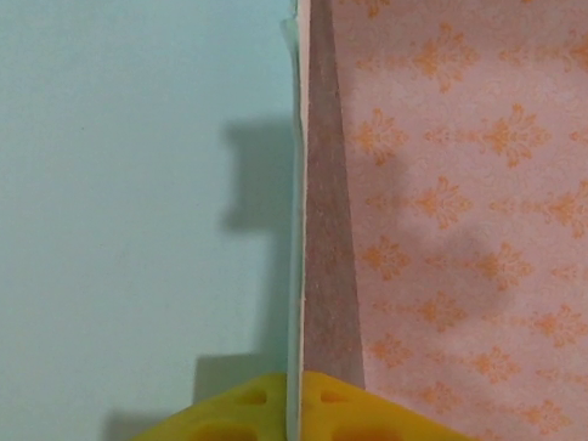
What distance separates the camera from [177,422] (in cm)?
7.2

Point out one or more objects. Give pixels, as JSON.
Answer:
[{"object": "box", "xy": [294, 232]}]

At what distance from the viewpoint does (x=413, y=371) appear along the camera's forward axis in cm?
60.9

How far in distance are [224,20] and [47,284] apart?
0.073m

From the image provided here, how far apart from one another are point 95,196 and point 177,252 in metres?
0.023

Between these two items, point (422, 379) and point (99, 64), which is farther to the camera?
point (422, 379)

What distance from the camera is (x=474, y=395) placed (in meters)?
0.595

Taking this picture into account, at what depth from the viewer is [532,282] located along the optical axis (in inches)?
19.29

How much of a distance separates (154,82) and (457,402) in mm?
617

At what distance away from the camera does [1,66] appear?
107mm

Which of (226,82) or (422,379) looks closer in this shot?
(226,82)

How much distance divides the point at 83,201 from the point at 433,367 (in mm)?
569

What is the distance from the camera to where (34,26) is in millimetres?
109

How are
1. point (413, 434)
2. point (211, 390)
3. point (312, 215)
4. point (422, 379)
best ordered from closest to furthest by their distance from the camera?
point (413, 434), point (211, 390), point (312, 215), point (422, 379)

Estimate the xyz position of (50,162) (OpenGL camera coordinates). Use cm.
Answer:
(-5.5, 1.3, -10.6)

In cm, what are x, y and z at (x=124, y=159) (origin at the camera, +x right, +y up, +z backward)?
(-3.8, 1.4, -10.7)

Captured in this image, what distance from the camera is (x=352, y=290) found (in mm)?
557

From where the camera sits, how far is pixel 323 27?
405mm
